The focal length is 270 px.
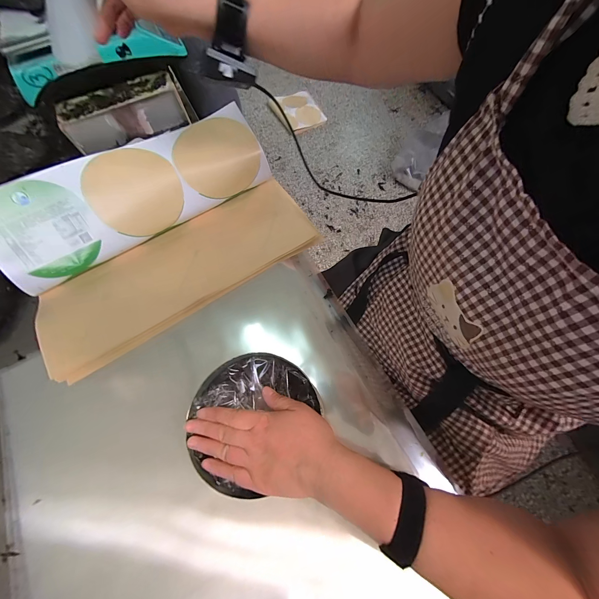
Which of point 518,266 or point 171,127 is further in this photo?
point 171,127

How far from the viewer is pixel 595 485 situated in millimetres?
824

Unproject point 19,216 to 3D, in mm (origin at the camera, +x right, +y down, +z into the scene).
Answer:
(-454, -134, 440)

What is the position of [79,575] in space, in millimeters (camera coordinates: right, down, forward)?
(-267, 334, 330)

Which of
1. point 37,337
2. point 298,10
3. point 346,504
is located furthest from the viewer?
point 37,337

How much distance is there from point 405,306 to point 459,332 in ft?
0.43

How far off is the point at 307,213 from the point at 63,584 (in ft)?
4.25

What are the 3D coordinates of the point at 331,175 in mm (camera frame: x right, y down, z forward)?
(165, -641, 1409)

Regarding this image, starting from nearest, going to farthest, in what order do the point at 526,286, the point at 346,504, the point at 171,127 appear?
the point at 526,286 → the point at 346,504 → the point at 171,127

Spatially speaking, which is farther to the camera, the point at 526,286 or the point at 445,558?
the point at 445,558

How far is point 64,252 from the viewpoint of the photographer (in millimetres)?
469

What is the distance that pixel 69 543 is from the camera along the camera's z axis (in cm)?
34.5

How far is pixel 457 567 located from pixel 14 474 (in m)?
0.54

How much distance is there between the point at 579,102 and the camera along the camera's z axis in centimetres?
15.8

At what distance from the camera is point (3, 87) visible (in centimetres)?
72.6

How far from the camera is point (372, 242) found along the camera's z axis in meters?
1.24

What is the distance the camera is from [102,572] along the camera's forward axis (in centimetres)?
32.9

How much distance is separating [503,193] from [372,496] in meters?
0.28

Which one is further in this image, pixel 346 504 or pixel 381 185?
pixel 381 185

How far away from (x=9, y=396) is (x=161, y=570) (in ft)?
1.12

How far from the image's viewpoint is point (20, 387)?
0.42m

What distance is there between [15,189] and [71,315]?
0.21 m

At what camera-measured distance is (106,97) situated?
0.59 metres
